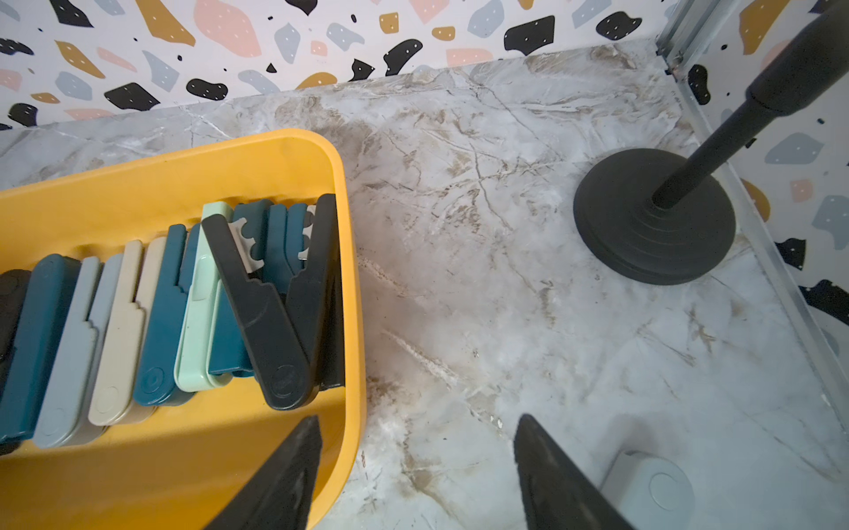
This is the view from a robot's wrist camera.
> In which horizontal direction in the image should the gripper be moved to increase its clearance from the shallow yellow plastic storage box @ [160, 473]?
right
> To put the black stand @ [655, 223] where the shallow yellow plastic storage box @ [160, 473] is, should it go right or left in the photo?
left
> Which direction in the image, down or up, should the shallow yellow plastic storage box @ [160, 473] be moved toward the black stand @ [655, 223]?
up
